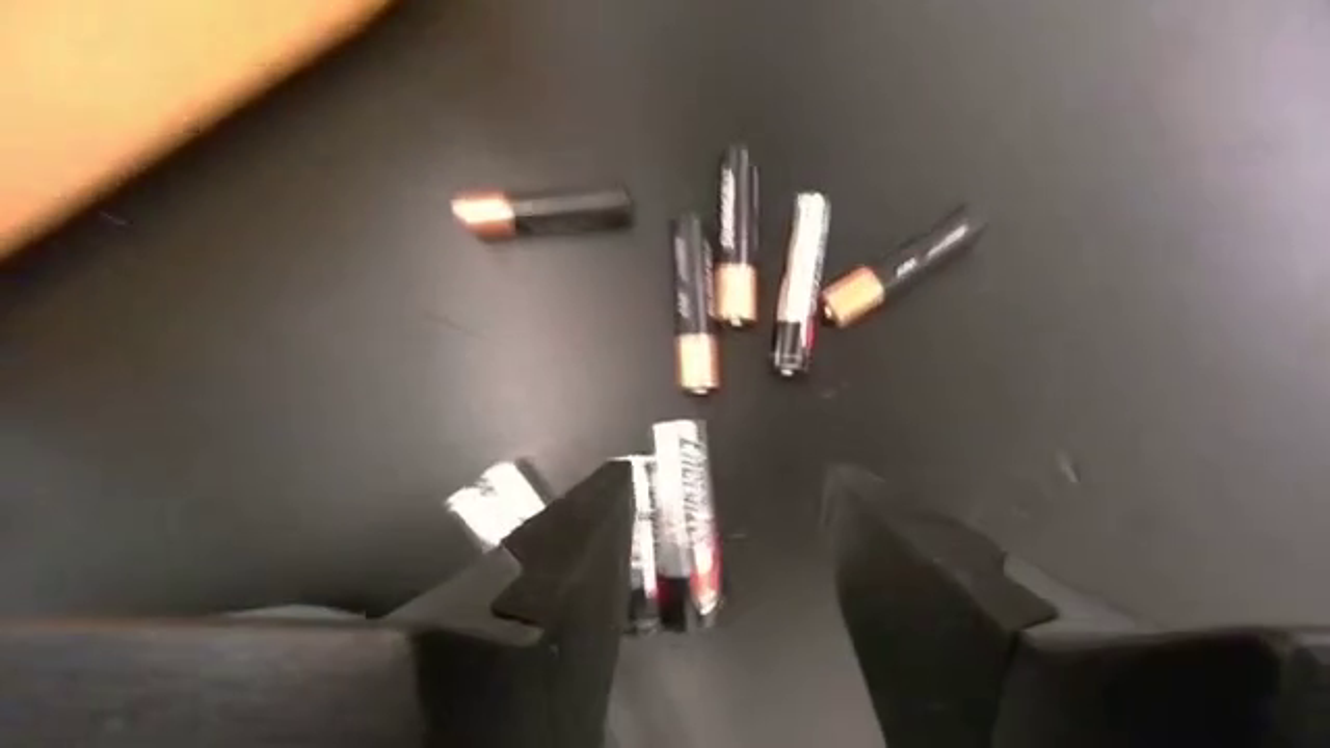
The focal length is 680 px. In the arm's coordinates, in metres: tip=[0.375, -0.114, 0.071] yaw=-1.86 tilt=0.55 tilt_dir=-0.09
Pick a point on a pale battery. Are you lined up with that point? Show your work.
Pale battery: pixel (680, 545)
Spot straight below the gripper: (741, 504)
Gap right in the picture: about -0.016 m
Gap up in the picture: about -0.010 m
Picture right, in the arm's axes = (cos(yaw), sin(yaw)) = (cos(-1.86), sin(-1.86)) = (-0.285, -0.958)
Picture up, in the arm's axes = (-sin(yaw), cos(yaw)) = (0.958, -0.285)
Move = gap right * picture right + gap up * picture up = -0.016 * (-0.285, -0.958) + (-0.010) * (0.958, -0.285) = (-0.005, 0.018) m
New position = tip + move = (0.375, -0.114) + (-0.005, 0.018) = (0.370, -0.096) m
Length of the move = sqrt((-0.005)^2 + 0.018^2) = 0.019 m
Lined up (within 0.02 m)? 0.019 < 0.02, so yes
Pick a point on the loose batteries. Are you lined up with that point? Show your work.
Loose batteries: pixel (726, 262)
Spot straight below the gripper: (741, 504)
Gap right in the picture: about -0.003 m
Gap up in the picture: about 0.059 m
Picture right, in the arm's axes = (cos(yaw), sin(yaw)) = (cos(-1.86), sin(-1.86)) = (-0.285, -0.958)
Picture up, in the arm's axes = (-sin(yaw), cos(yaw)) = (0.958, -0.285)
Move = gap right * picture right + gap up * picture up = -0.003 * (-0.285, -0.958) + 0.059 * (0.958, -0.285) = (0.057, -0.014) m
New position = tip + move = (0.375, -0.114) + (0.057, -0.014) = (0.432, -0.128) m
Length of the move = sqrt(0.057^2 + (-0.014)^2) = 0.059 m
Lined up (within 0.02 m)? 0.059 >= 0.02, so no
